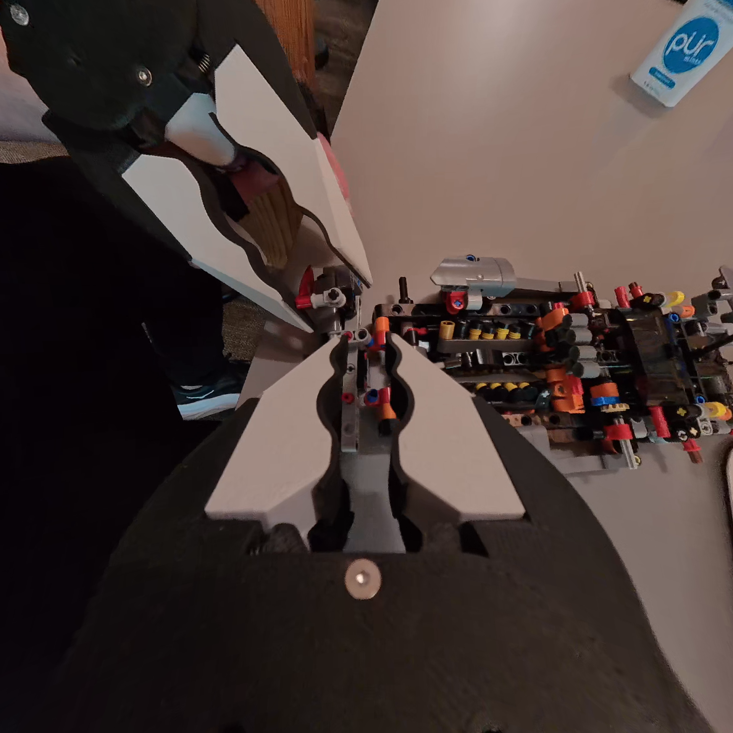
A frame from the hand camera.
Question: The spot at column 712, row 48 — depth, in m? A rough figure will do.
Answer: 0.25

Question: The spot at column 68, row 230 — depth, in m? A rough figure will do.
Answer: 0.29

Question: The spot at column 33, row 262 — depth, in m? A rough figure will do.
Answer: 0.26

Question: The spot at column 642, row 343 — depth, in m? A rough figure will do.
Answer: 0.17

